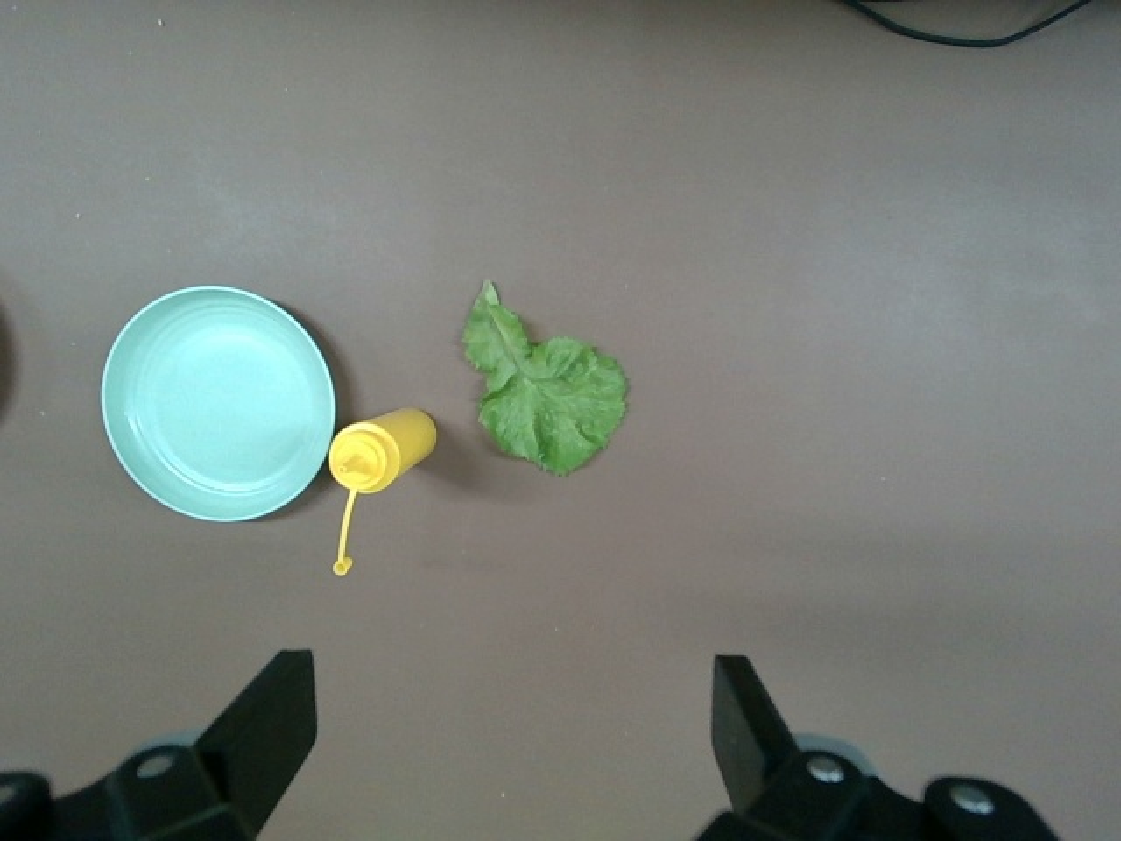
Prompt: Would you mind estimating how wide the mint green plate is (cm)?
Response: The estimated width of the mint green plate is 19.5 cm.

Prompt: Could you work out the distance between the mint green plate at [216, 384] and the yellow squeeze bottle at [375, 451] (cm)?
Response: Going straight from the mint green plate at [216, 384] to the yellow squeeze bottle at [375, 451] covers 23.5 cm.

